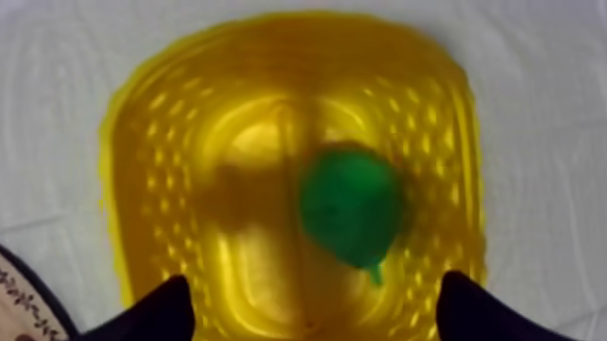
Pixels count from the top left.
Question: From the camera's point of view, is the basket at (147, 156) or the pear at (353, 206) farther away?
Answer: The pear.

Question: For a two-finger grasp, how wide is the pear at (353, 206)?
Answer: 7.4cm.

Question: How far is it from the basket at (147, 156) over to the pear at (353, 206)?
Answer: 12.8cm.

